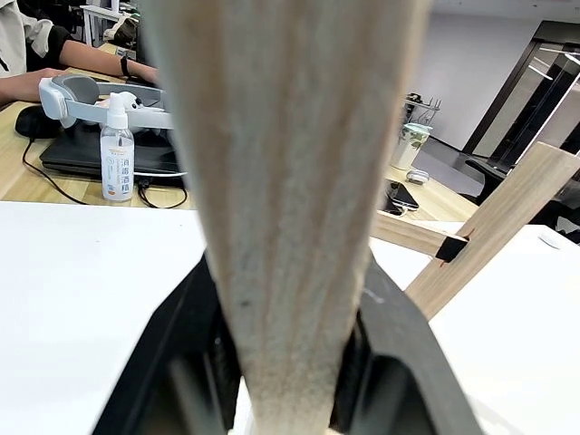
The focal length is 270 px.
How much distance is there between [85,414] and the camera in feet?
0.592

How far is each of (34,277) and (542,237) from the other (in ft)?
3.535

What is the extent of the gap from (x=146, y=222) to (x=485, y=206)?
0.355m

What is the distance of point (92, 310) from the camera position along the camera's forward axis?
240 millimetres

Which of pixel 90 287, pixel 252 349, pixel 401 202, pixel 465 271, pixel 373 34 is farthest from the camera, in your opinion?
pixel 401 202

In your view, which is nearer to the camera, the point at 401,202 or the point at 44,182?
the point at 44,182

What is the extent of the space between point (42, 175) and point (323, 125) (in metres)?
0.497

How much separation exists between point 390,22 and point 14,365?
0.285 m

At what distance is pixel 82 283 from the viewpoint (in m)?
0.258

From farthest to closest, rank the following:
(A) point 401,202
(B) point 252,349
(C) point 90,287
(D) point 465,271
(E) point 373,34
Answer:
1. (A) point 401,202
2. (C) point 90,287
3. (D) point 465,271
4. (B) point 252,349
5. (E) point 373,34

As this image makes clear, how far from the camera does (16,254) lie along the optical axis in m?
0.261

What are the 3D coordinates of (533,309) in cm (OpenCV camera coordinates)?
(40.3, 14.0, 45.1)

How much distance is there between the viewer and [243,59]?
0.113ft

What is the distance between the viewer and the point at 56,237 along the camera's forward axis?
292 mm

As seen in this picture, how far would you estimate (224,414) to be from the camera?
6.3cm

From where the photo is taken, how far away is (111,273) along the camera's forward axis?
27.7 centimetres

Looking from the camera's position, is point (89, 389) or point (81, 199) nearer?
point (89, 389)

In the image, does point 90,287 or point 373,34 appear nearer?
point 373,34

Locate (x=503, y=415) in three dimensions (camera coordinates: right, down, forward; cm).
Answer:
(21.4, 19.0, 27.1)

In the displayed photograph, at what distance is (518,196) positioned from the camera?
15.5cm

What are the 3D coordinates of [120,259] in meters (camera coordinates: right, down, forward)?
(-0.179, 0.038, 0.294)

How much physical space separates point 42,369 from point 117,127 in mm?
274

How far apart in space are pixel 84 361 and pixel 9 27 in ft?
3.362
